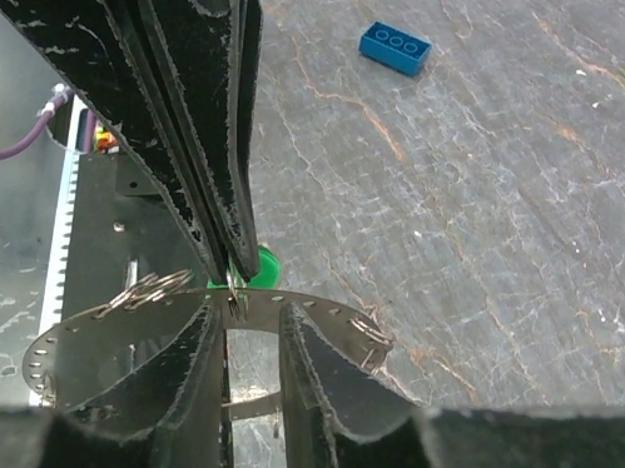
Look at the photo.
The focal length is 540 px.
nearer the camera? the point at 351,208 or the point at 23,330
Pretty sure it's the point at 23,330.
Compute the depth difference, the point at 28,184 minus the point at 227,23.
The point at 28,184 is farther by 13.1 in.
How much distance separates the camera from the point at 405,373?
Roughly 15.2 in from the viewpoint.
is the point at 490,237 nearer to camera compared to the point at 128,86
True or false?
False
Next, the distance between the point at 28,184 and the point at 128,86.
That's roughly 15.2 in.
Give me the direct distance from the point at 227,23 to the point at 490,237.
Roughly 15.7 in.
